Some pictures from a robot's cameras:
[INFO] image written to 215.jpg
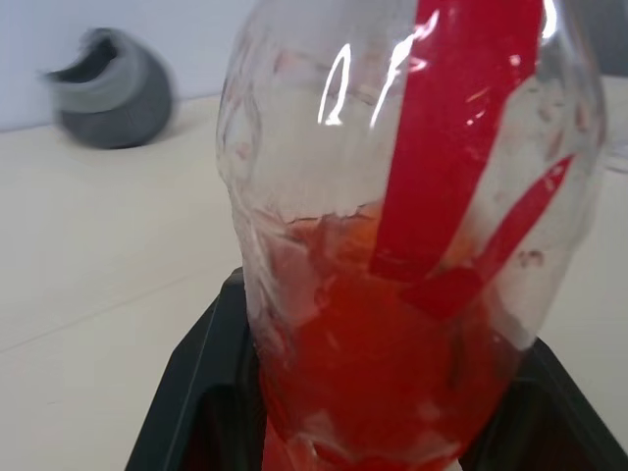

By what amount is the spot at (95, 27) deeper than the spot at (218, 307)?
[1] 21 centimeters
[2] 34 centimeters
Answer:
[2]
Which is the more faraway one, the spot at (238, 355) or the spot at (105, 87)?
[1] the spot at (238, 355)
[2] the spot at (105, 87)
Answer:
[2]
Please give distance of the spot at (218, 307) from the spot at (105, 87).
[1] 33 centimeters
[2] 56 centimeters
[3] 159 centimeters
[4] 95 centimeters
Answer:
[1]
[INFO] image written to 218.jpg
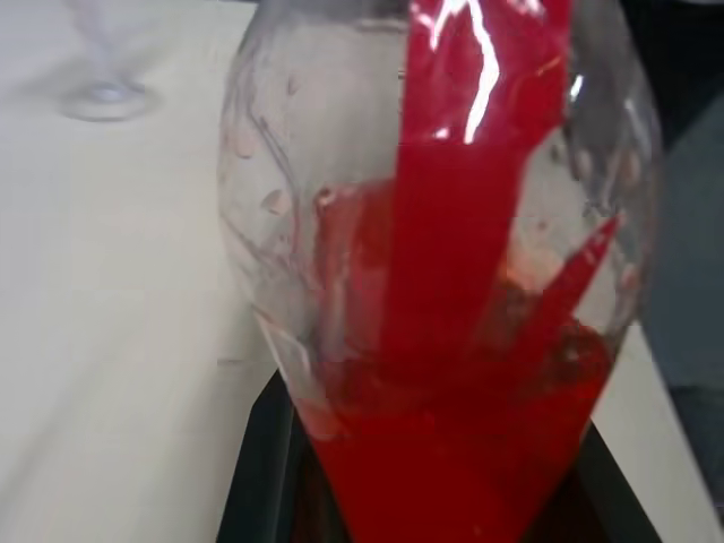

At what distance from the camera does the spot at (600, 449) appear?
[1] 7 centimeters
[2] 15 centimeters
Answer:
[1]
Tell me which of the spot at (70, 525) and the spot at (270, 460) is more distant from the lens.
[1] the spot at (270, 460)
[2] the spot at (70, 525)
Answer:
[2]
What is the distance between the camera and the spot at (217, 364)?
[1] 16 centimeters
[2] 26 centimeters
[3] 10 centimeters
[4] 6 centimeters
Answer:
[1]
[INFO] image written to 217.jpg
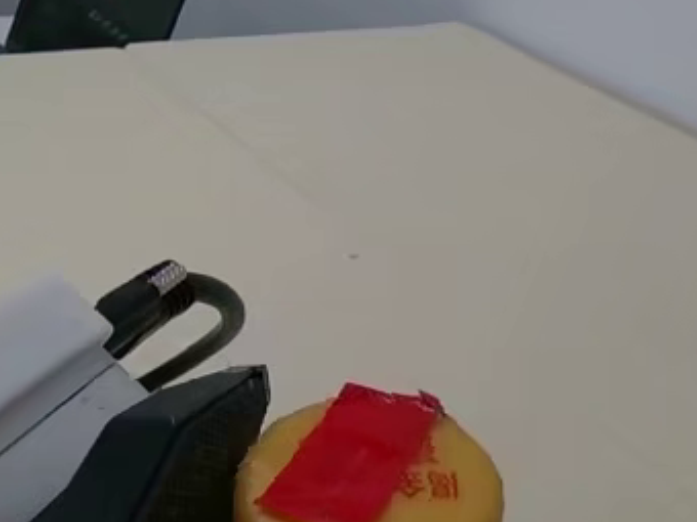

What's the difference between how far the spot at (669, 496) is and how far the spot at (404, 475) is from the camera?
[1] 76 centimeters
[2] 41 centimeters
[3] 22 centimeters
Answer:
[3]
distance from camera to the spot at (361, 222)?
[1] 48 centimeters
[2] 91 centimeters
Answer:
[1]
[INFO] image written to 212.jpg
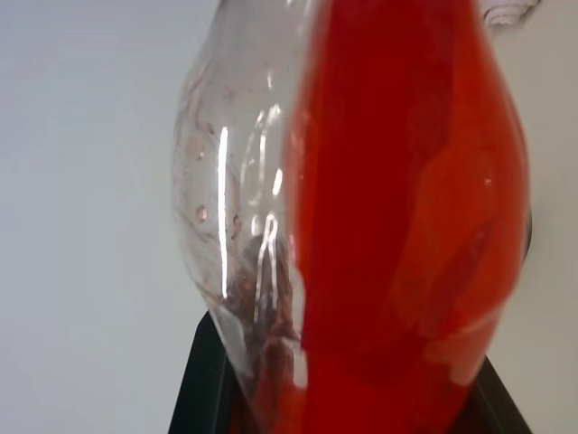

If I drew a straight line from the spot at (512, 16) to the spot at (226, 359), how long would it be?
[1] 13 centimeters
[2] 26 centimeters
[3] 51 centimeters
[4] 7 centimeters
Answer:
[3]
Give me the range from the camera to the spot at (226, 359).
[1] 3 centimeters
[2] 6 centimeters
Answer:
[2]
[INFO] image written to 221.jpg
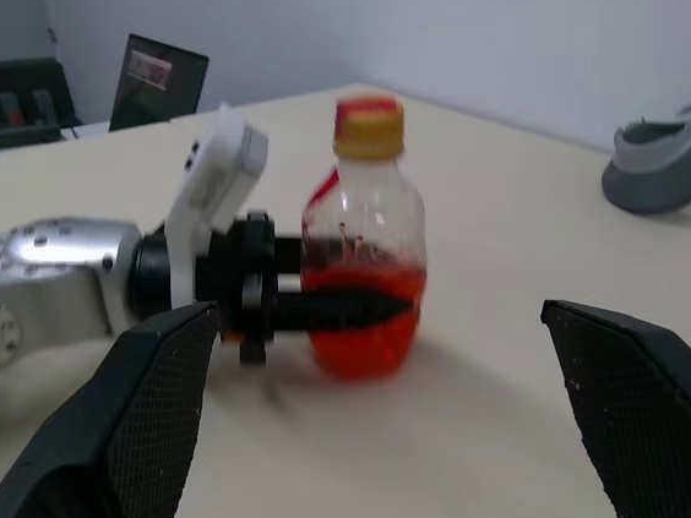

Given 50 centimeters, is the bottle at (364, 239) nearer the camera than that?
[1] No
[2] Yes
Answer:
[2]
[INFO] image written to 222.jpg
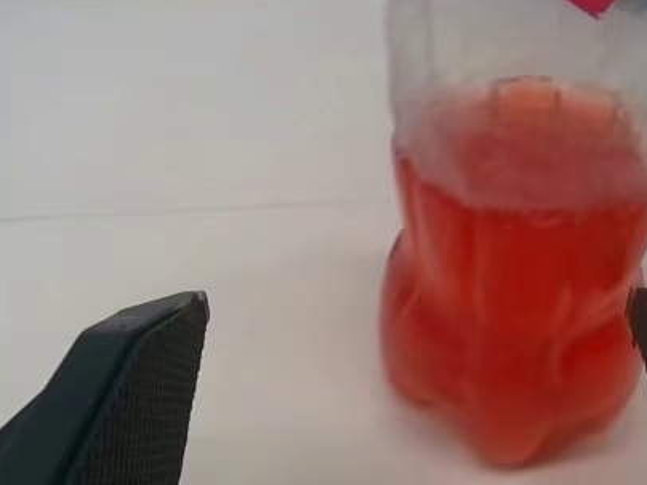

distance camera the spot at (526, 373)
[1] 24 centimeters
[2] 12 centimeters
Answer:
[2]
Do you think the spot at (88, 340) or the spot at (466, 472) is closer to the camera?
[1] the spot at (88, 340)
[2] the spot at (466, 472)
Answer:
[1]
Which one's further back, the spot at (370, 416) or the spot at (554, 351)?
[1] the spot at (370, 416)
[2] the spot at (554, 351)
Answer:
[1]
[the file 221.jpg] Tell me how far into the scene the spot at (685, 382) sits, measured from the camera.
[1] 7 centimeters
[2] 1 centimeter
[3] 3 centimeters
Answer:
[1]
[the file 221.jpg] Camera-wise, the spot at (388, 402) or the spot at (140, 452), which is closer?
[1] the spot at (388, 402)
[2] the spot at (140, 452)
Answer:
[2]
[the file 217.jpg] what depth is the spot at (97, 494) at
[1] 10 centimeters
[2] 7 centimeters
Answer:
[2]
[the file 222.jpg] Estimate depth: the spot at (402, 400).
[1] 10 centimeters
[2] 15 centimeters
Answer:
[2]
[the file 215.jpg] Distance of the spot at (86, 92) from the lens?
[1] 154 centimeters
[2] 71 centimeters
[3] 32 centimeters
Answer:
[3]
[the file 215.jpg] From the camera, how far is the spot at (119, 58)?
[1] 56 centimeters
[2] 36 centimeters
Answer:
[2]
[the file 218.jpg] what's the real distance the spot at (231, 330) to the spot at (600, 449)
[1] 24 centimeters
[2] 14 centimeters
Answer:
[2]
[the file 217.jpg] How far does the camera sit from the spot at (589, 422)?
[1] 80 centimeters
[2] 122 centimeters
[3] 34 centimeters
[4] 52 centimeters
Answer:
[3]
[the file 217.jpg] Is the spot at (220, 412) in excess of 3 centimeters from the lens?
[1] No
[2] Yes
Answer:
[2]
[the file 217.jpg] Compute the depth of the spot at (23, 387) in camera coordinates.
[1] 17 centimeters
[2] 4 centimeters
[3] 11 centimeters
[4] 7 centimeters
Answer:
[3]
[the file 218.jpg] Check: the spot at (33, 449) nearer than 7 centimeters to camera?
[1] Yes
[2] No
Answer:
[2]
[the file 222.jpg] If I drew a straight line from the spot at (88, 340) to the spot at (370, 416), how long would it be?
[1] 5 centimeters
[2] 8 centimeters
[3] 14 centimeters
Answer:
[2]
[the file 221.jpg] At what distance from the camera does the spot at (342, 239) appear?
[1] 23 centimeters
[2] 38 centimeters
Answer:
[1]
